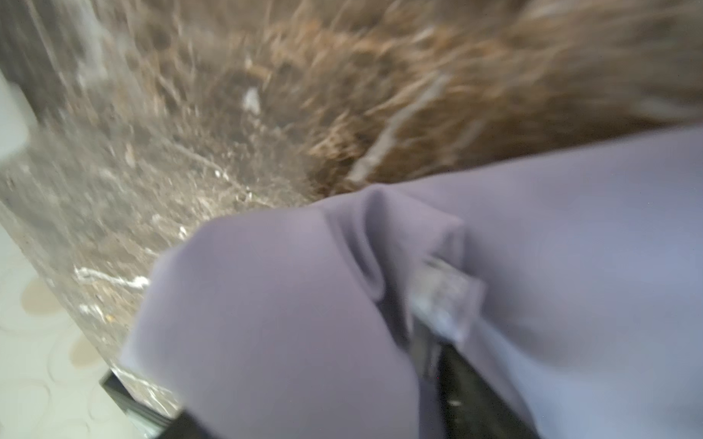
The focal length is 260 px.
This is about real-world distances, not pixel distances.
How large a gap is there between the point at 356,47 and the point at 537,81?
0.049 metres

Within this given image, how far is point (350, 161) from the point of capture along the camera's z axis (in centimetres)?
9.1

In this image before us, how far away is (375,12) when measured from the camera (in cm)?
6.9

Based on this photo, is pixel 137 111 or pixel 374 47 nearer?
pixel 374 47

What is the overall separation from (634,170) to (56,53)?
0.700 feet

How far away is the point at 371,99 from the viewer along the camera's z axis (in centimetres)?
7.9

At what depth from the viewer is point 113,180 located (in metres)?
0.140

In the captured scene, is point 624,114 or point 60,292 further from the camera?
point 60,292

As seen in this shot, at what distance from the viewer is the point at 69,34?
0.102 m

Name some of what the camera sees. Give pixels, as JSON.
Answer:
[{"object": "lavender skirt", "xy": [577, 265]}]

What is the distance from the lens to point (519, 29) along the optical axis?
0.062 metres

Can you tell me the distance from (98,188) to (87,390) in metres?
0.446

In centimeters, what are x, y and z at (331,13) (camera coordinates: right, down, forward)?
(-0.6, -5.5, 7.2)

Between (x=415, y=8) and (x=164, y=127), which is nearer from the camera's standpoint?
(x=415, y=8)

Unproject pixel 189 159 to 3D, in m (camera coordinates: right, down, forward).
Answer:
(-0.074, -0.026, 0.115)

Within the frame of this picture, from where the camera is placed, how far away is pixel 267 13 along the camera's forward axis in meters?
0.077

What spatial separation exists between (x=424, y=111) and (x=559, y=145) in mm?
37

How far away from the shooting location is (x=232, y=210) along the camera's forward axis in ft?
0.401
